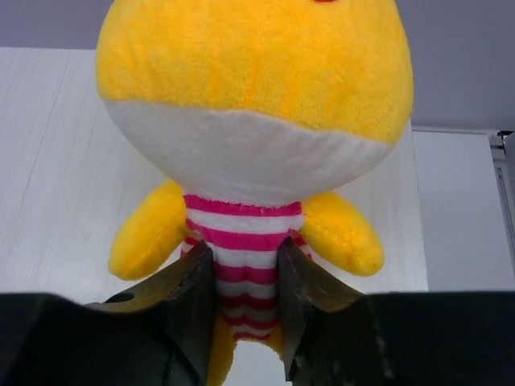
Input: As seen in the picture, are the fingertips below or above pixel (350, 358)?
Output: above
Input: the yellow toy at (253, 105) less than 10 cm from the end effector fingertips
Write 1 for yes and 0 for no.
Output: 1
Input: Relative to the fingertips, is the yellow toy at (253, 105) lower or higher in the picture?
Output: higher
